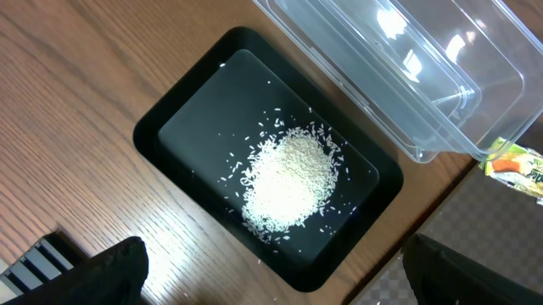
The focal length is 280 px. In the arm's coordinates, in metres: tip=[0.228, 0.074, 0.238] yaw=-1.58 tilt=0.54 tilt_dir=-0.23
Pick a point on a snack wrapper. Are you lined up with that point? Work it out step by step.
Snack wrapper: pixel (515, 169)
Spot straight below the gripper: (246, 193)
Offset right in the picture ≈ 0.352 m
Offset up in the picture ≈ 0.032 m
Picture right, in the arm's axes = (cos(yaw), sin(yaw)) = (cos(-1.58), sin(-1.58)) = (-0.009, -1.000)
Picture up, in the arm's axes = (-sin(yaw), cos(yaw)) = (1.000, -0.009)
Move = offset right × picture right + offset up × picture up = 0.352 × (-0.009, -1.000) + 0.032 × (1.000, -0.009) = (0.029, -0.352) m
Target = tip + move = (0.228, 0.074) + (0.029, -0.352) = (0.257, -0.278) m
Length of the move = √(0.029² + (-0.352)²) = 0.353 m
Lined up (within 0.02 m)? 0.353 ≥ 0.02, so no
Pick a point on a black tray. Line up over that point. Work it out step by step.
Black tray: pixel (243, 81)
Spot straight below the gripper: (246, 193)
Offset right in the picture ≈ -0.004 m
Offset up in the picture ≈ 0.140 m
Picture right, in the arm's axes = (cos(yaw), sin(yaw)) = (cos(-1.58), sin(-1.58)) = (-0.009, -1.000)
Picture up, in the arm's axes = (-sin(yaw), cos(yaw)) = (1.000, -0.009)
Move = offset right × picture right + offset up × picture up = -0.004 × (-0.009, -1.000) + 0.140 × (1.000, -0.009) = (0.140, 0.003) m
Target = tip + move = (0.228, 0.074) + (0.140, 0.003) = (0.368, 0.077) m
Length of the move = √(0.140² + 0.003²) = 0.140 m
Already lined up (within 0.02 m)? 0.140 ≥ 0.02, so no
